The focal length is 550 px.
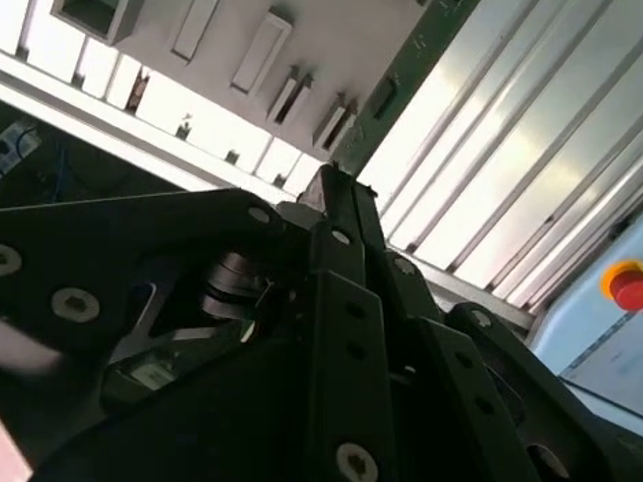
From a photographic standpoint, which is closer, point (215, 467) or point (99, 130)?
point (215, 467)

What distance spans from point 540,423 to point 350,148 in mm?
100

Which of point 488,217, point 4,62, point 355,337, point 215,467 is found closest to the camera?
point 215,467

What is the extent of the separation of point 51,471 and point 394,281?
3.26 inches

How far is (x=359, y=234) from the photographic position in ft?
0.459

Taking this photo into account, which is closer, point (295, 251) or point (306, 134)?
point (295, 251)

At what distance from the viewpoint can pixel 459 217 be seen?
0.425 m

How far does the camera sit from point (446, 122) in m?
0.385

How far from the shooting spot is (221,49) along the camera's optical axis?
351 mm

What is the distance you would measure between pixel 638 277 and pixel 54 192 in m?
1.296

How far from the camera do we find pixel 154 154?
403mm

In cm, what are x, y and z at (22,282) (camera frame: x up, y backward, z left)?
(-0.6, -7.1, 4.0)

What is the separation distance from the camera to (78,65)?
1.207ft

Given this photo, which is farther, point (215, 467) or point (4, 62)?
point (4, 62)

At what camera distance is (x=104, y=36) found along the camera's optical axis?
12.31 inches

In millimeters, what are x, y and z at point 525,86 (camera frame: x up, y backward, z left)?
(105, -370, -138)

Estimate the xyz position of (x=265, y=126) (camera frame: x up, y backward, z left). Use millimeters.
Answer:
(80, -380, 40)

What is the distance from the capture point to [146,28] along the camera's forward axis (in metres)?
0.344

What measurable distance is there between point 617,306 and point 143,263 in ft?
1.390

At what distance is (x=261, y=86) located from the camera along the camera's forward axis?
14.29 inches

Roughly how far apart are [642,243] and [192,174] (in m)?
0.333

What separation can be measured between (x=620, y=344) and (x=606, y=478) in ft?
1.345

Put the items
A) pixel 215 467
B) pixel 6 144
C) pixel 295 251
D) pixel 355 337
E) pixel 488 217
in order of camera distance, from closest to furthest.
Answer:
1. pixel 215 467
2. pixel 355 337
3. pixel 295 251
4. pixel 488 217
5. pixel 6 144
